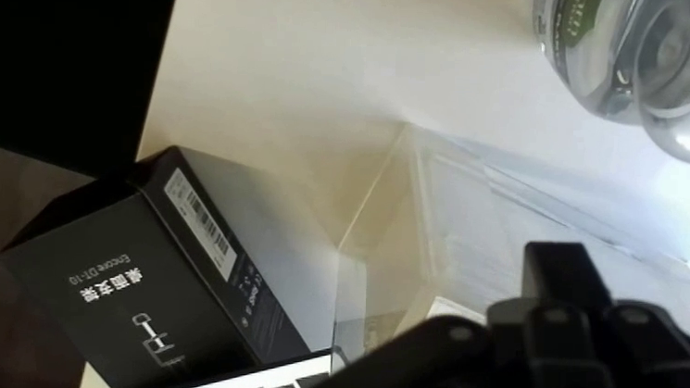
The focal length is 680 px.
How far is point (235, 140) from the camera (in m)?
0.40
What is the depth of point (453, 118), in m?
0.40
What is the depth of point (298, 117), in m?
0.39
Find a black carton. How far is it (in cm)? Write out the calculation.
Position in the image: (131, 261)
Endpoints: (79, 189), (203, 378)
Span in pixels = sqrt((203 - 79)^2 + (378 - 189)^2) = 226 px
Physical span ≈ 12.6 cm
Depth = focal length * physical span / span in pixels = 680 * 12.6 / 226 = 37.9 cm
